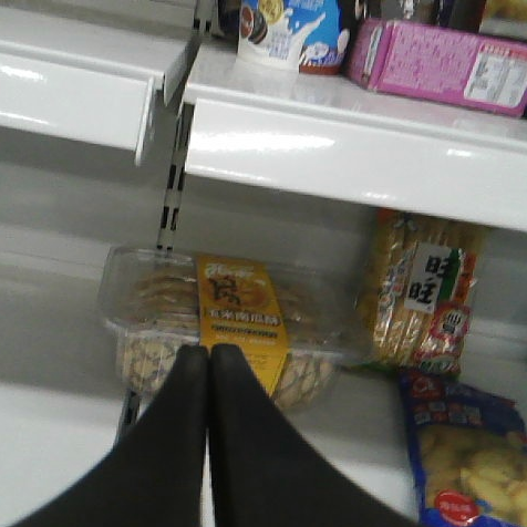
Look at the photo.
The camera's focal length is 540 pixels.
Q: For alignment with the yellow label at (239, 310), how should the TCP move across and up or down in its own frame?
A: Right by 2.8 cm, down by 15.2 cm.
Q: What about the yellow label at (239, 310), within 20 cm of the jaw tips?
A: No.
